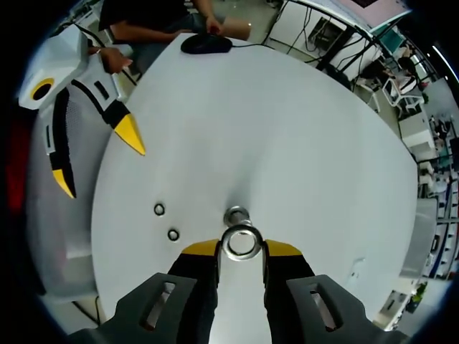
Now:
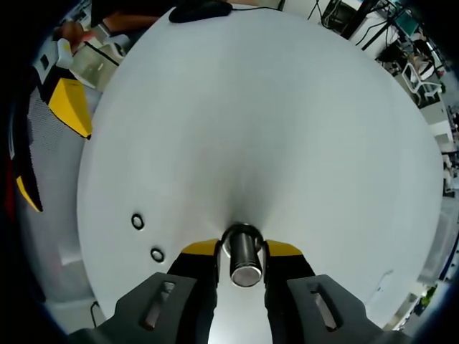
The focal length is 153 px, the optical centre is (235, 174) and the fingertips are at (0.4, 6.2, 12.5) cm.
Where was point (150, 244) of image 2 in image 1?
[169, 226]
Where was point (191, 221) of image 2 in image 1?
[201, 209]
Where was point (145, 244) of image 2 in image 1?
[164, 227]
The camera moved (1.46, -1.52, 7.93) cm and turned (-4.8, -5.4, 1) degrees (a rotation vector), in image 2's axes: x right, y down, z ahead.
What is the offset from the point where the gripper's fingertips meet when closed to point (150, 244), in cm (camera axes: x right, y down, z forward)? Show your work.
Match in image 1: (169, 226)
Lens distortion: too large to triangulate
Depth by eye ≈ 13.7 cm
Right of the camera ≈ -9.3 cm
Down from the camera ≈ 7.6 cm
From the fingertips = (right, down, depth) − fingertips = (-9.3, 7.6, 13.7) − (0.4, 6.2, 12.5) = (-9.7, 1.4, 1.2) cm
Would closing now pinch that exact spot? no
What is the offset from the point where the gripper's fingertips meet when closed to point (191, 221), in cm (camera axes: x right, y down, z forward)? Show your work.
Match in image 1: (201, 209)
Lens distortion: small
With the camera's turn undone = (201, 209) rotated by (4.8, 5.4, -1) degrees = (217, 196)
Shift in x = 217 − 191 = 26 px
Pixels from centre = 217 − 235 = -18 px
Depth = (focal length × move right − pixels from centre × move ahead) ÷ shift = (153 × 1.46 − (-18) × 7.93) ÷ 26 = (223.38 − (-142.74)) ÷ 26 = 366.12 ÷ 26 = 14.1 cm
Right of the camera ≈ -4.3 cm
Down from the camera ≈ 4.6 cm
From the fingertips = (right, down, depth) − fingertips = (-4.3, 4.6, 14.1) − (0.4, 6.2, 12.5) = (-4.7, -1.6, 1.6) cm
Would closing now pinch that exact spot? no
